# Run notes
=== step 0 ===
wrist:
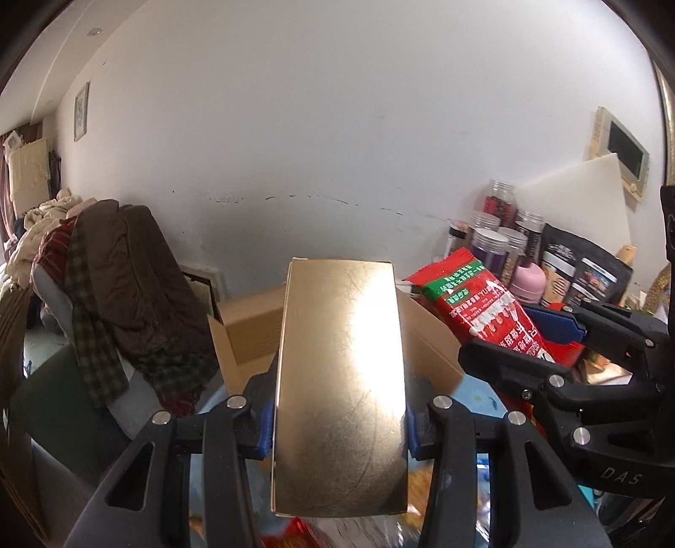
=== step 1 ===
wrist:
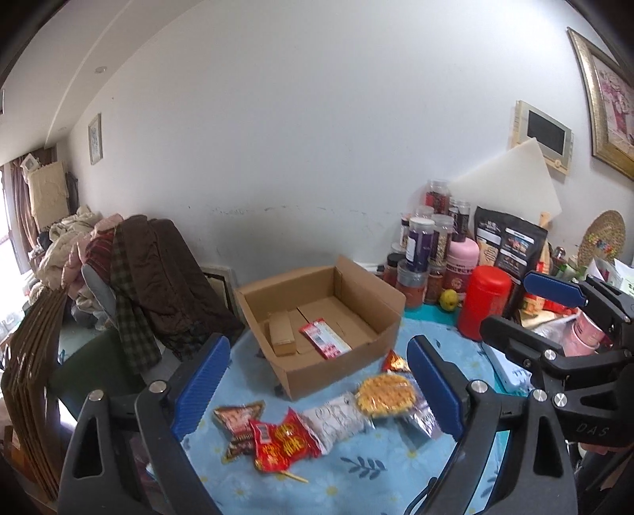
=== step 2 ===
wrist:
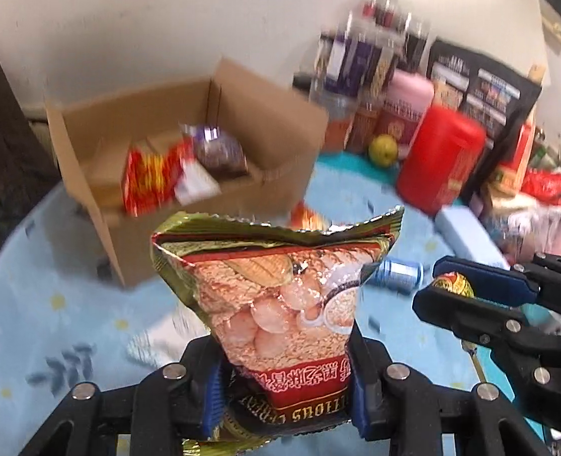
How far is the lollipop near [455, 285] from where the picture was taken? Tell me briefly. The camera is 5 inches from the lollipop near [455, 285].
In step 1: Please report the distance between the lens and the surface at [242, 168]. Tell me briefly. I'd say 31 inches.
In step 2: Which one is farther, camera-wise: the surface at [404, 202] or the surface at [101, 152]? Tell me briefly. Farther: the surface at [404, 202]
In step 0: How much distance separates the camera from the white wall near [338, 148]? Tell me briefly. It's about 21 inches away.
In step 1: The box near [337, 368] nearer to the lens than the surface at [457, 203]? Yes
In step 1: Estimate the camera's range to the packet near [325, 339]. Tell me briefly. Around 19 inches.
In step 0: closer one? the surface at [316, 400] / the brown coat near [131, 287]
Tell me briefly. That would be the surface at [316, 400].
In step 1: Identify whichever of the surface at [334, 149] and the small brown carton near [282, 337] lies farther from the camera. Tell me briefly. Farther: the surface at [334, 149]
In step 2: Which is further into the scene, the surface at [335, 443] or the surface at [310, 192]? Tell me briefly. That would be the surface at [310, 192].
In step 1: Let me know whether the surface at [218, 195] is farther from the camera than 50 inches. No
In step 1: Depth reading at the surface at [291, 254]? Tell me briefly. Estimated at 35 inches.
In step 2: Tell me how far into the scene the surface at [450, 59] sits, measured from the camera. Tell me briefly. It's roughly 17 inches from the lens.
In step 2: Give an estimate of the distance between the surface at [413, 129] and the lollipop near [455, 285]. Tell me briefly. Around 18 inches.
